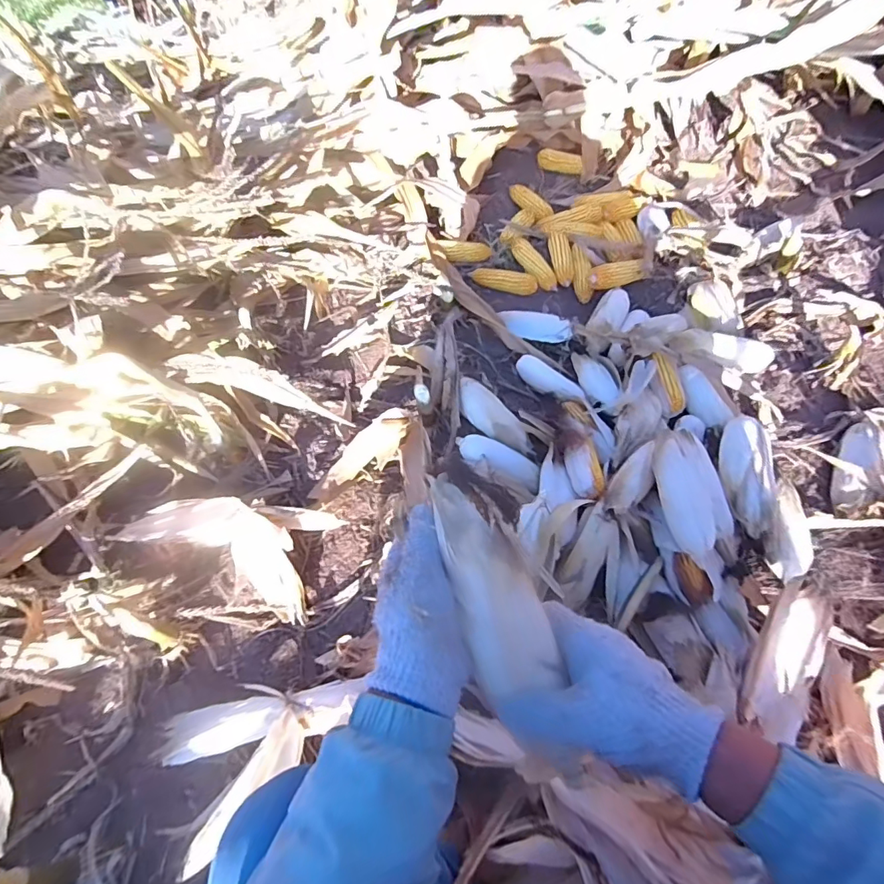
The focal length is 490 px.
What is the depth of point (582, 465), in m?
0.861
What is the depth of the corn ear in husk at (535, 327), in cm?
117.0
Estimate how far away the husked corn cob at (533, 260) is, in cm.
126.5
